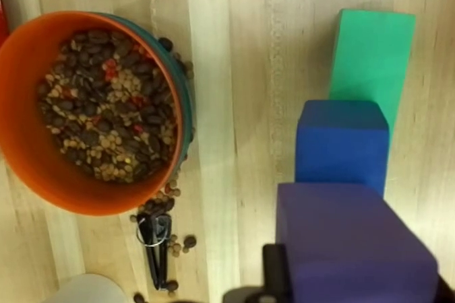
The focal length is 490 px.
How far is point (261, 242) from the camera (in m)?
0.38
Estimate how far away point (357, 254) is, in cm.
13.3
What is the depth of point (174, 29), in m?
0.33
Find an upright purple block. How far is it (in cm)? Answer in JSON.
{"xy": [362, 298], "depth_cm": 13.1}
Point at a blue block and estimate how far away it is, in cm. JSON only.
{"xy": [341, 143], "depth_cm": 19.4}
